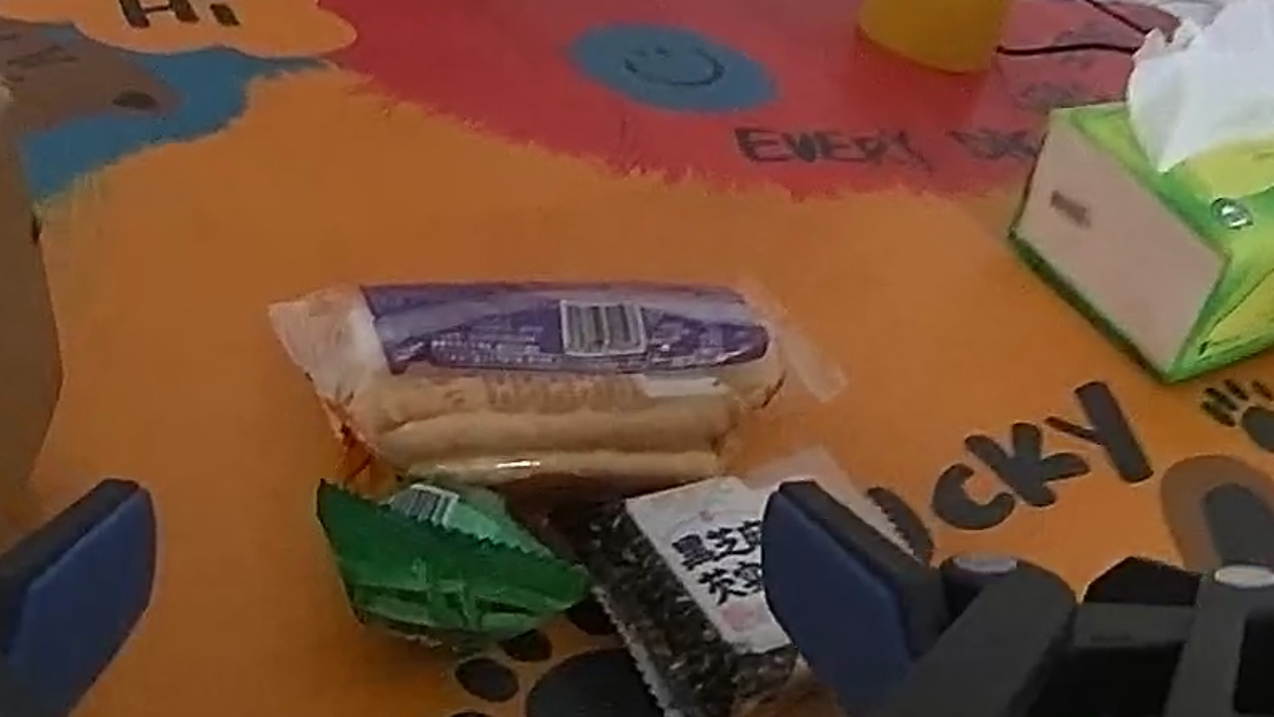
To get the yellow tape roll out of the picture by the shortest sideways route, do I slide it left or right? right
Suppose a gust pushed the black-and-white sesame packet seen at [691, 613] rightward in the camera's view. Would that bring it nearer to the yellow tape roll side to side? yes
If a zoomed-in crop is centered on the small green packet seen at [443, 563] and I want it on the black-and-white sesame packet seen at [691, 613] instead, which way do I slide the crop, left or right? right
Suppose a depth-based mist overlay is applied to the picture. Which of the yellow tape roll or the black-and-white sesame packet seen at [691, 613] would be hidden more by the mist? the yellow tape roll
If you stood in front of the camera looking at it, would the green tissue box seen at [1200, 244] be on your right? no
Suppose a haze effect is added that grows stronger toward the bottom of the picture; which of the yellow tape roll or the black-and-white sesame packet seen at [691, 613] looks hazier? the black-and-white sesame packet
